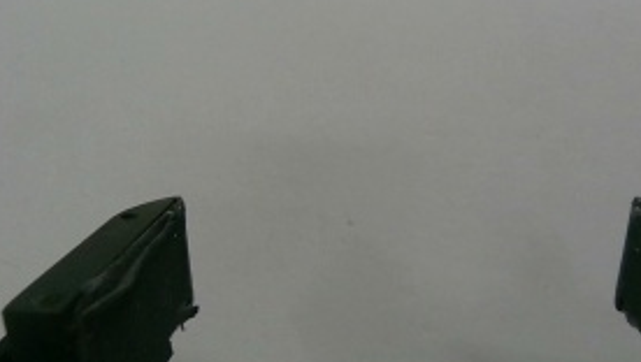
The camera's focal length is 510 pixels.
**Say the depth of the spot at column 372, row 235. [centimeters]**
14.8

**The spot at column 546, row 298 — depth in centimeters?**
13.2

**How far are the spot at column 94, row 339 and the spot at column 3, row 31 from each other in centimeters?**
20.7

**Say the depth of the spot at column 368, row 305. [centimeters]**
13.5

**Let me know whether the spot at column 616, row 214 is farther from the camera than 9.4 centimetres. Yes or no?**
yes

